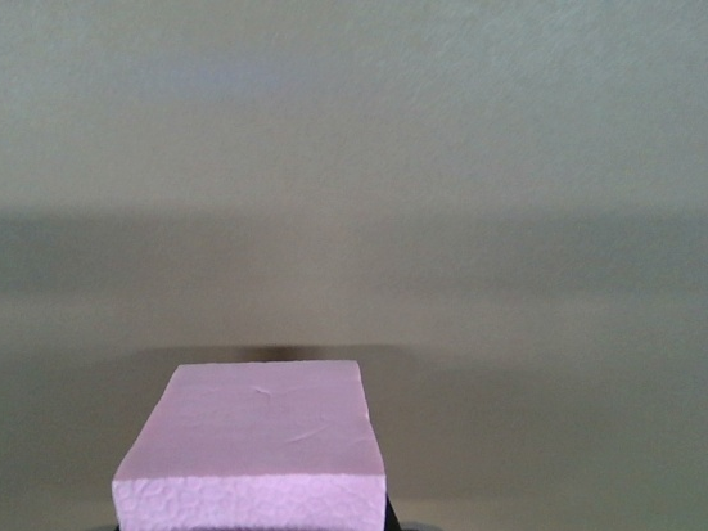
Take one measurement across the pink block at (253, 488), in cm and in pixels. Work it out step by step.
Physical size ≈ 6.0 cm
Endpoints: (113, 490), (384, 487)
Size in the image = √((384 - 113)² + (490 - 487)²) = 271 px
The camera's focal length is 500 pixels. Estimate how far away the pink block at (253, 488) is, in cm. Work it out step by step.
Depth = focal length · physical size / size in the image = 500 · 6.0 / 271 = 11.1 cm
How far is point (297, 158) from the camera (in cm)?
17.4
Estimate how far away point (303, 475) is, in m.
0.11
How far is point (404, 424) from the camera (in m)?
0.21
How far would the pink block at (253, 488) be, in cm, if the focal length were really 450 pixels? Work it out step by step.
Depth = focal length · physical size / size in the image = 450 · 6.0 / 271 = 10.0 cm
